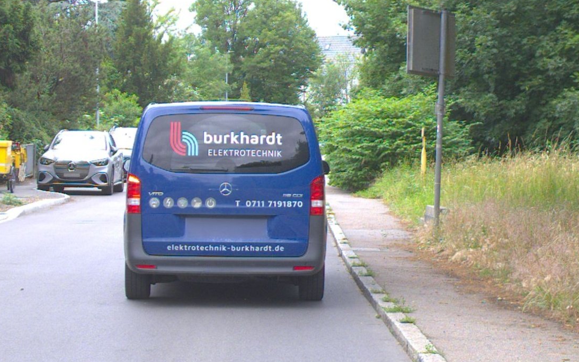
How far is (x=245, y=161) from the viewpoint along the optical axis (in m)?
15.8

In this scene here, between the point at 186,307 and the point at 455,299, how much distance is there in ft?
8.24

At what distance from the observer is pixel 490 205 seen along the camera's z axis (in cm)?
2525

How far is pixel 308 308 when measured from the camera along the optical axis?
16.5 metres

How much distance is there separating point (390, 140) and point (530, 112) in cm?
468

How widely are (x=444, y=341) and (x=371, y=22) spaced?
159ft

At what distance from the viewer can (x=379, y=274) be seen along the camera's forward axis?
19.1 m

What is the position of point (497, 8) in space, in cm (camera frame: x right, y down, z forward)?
(573, -473, 5006)

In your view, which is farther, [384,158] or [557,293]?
[384,158]

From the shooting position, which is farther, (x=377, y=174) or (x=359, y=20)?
(x=359, y=20)

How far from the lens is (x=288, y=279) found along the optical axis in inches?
625

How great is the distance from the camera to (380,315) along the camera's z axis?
15.9 meters

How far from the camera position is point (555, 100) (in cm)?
4960

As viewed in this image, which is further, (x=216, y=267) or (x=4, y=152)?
(x=4, y=152)

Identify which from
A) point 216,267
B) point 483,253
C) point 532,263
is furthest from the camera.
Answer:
point 483,253

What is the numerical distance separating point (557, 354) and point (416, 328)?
144 cm

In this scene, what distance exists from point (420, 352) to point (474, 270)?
7.71 meters

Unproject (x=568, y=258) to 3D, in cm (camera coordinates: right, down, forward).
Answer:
(250, 69, 1635)

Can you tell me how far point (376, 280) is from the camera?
18752 mm

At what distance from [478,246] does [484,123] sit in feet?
86.6

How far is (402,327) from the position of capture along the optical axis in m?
14.6

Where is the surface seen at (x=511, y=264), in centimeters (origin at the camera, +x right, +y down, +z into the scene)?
(252, 94, 2066)

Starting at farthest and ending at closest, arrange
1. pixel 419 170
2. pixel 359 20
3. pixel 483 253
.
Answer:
pixel 359 20, pixel 419 170, pixel 483 253
